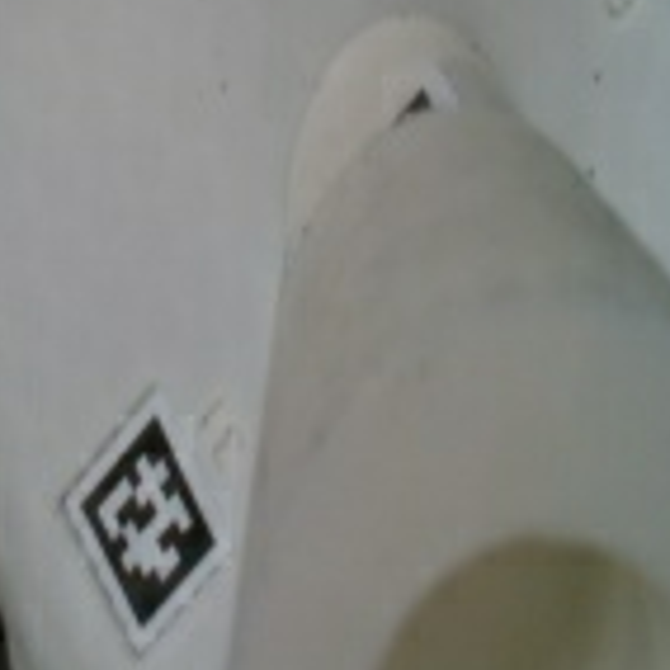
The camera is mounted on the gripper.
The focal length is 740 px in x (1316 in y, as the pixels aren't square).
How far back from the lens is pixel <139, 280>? Around 140 mm
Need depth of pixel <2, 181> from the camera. Around 136 mm
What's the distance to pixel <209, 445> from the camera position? Around 147 mm
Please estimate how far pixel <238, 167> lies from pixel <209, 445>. Around 33 mm
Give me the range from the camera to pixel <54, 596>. Around 153 mm
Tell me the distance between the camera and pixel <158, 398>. Around 145 mm
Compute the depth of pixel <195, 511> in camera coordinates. Around 150 mm
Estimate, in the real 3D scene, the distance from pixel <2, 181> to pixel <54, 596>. Around 50 mm
